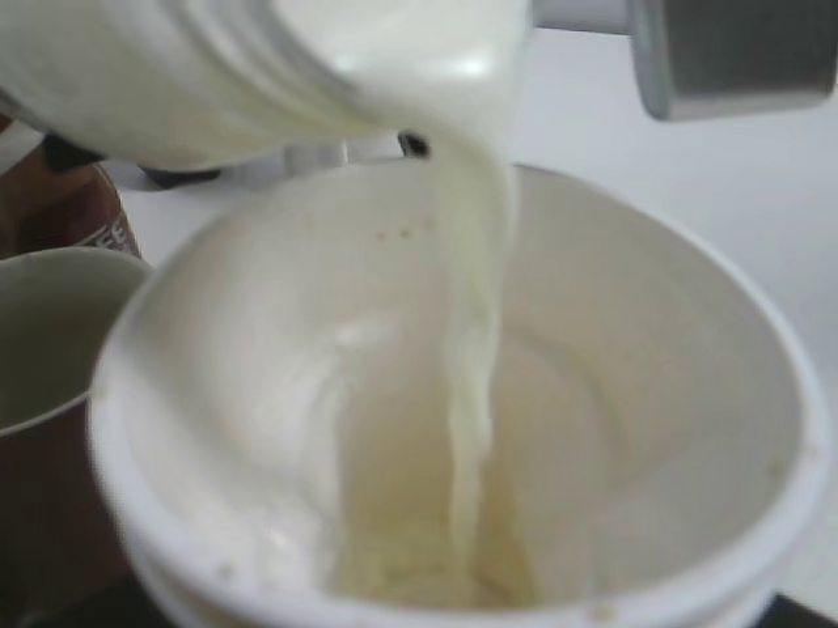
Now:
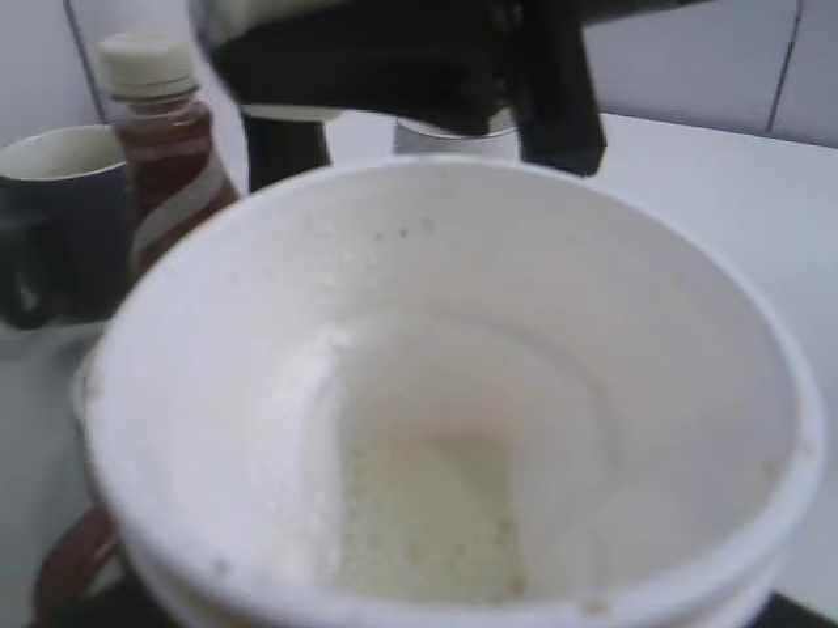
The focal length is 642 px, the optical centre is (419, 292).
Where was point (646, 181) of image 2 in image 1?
[549, 93]
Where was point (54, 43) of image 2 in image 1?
out of view
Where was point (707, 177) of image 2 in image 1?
[611, 84]
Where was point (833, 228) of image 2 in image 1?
[733, 126]
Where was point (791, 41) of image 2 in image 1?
out of view
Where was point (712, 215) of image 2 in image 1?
[615, 123]
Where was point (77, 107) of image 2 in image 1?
out of view
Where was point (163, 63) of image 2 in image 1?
out of view
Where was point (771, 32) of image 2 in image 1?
out of view
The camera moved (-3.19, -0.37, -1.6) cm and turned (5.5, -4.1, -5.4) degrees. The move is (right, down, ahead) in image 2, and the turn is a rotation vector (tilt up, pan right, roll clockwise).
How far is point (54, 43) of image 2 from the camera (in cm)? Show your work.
In image 1: out of view, so can't triangulate
Depth ≈ 40.1 cm
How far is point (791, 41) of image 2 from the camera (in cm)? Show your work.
In image 1: out of view, so can't triangulate
Depth ≈ 55.0 cm
